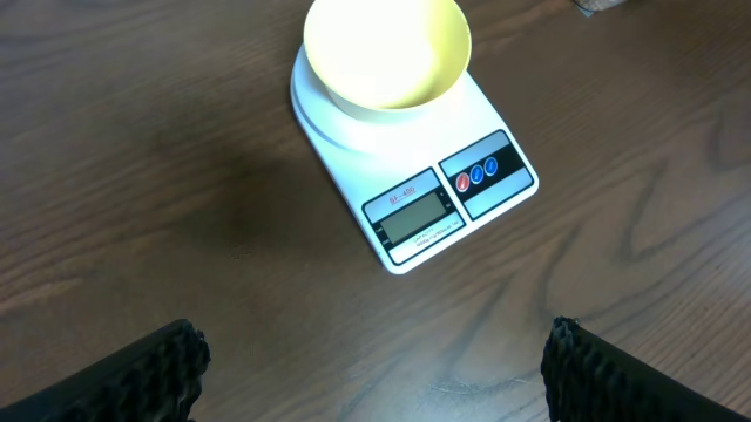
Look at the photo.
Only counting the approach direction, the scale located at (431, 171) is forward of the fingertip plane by 22.1 cm.
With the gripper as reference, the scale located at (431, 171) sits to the right.
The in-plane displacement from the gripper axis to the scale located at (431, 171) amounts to 4.2 cm right and 3.5 cm down.
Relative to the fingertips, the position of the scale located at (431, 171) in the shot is higher.
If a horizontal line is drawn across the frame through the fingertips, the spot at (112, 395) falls below it.
